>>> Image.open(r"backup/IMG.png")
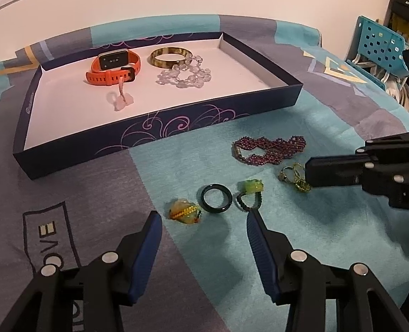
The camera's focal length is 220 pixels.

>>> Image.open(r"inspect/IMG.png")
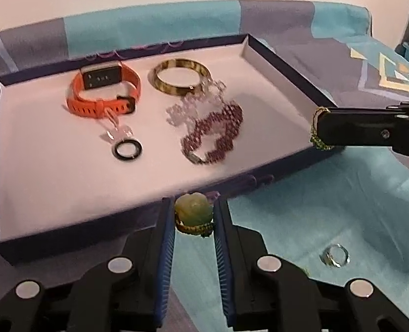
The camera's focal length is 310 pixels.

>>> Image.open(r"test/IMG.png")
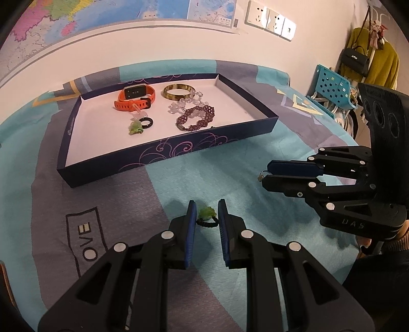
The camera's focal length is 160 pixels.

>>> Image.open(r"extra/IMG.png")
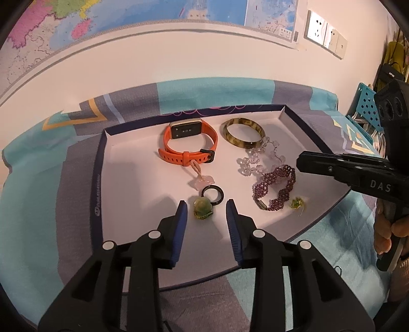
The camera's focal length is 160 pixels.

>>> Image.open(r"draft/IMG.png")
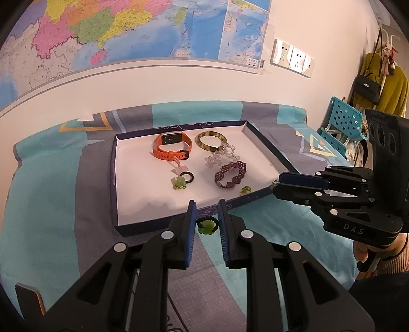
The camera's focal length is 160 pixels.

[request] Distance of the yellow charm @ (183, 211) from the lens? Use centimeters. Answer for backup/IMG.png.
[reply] 13.8 centimetres.
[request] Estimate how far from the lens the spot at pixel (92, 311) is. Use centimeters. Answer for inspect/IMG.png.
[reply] 6.4 centimetres.
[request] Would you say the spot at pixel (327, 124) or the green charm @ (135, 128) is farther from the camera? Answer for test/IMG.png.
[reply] The spot at pixel (327, 124).
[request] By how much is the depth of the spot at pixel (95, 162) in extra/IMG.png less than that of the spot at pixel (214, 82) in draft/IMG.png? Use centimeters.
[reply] 23.1 centimetres.
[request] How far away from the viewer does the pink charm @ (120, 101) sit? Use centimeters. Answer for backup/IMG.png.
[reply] 21.4 centimetres.
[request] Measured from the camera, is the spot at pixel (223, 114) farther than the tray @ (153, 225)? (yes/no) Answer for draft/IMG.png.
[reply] Yes.
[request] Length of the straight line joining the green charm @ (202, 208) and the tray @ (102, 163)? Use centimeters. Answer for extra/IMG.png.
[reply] 12.0 centimetres.
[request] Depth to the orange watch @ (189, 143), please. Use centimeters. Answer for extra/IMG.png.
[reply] 20.0 centimetres.
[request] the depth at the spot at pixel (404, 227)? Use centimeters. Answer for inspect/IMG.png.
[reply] 21.8 centimetres.
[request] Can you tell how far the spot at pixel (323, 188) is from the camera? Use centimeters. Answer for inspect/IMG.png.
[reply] 24.0 centimetres.
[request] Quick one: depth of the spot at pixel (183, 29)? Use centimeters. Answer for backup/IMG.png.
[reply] 35.7 centimetres.
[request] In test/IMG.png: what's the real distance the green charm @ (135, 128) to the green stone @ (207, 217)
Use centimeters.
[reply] 13.9 centimetres.
